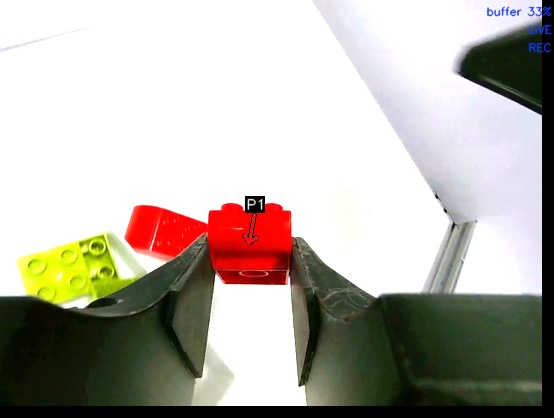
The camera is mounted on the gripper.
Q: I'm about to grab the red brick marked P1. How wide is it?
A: About 3.1 cm.
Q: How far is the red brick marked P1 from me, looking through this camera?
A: The depth is 12.2 cm.
